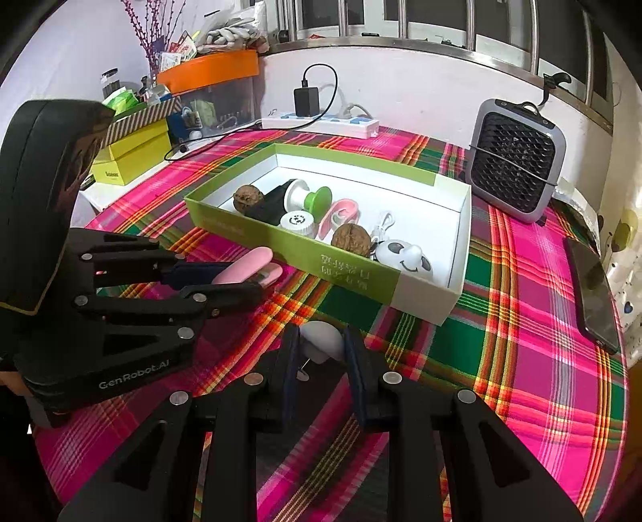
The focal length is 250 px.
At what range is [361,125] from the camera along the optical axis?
15.22 inches

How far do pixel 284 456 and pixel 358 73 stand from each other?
623 mm

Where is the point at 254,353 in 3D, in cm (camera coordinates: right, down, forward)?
(-3.9, 5.1, 13.9)

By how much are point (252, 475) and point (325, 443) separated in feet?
0.23

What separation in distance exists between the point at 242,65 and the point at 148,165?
32.1cm

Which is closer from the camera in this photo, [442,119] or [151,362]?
[151,362]

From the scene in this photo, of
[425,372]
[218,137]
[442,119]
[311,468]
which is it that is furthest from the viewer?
[218,137]

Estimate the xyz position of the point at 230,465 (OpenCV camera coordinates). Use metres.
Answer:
(-0.022, 0.047, 0.042)

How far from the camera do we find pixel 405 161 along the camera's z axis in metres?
0.33

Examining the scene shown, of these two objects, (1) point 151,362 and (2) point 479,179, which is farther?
(2) point 479,179

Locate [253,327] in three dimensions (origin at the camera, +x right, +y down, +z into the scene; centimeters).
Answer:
(-4.2, 3.7, 15.1)

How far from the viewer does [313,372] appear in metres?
0.13

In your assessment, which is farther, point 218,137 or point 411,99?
point 218,137

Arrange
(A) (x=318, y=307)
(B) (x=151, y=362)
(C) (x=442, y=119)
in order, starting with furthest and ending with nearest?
(C) (x=442, y=119), (A) (x=318, y=307), (B) (x=151, y=362)

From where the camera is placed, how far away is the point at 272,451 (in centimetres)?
9.9

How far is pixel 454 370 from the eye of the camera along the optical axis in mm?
122

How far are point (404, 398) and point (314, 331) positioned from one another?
57 mm

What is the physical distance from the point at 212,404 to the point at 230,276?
91 millimetres

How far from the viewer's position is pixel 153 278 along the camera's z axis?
13.1cm

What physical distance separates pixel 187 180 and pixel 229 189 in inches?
5.18

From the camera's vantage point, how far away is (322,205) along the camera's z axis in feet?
0.68

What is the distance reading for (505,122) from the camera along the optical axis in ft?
0.57

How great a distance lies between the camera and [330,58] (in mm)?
411
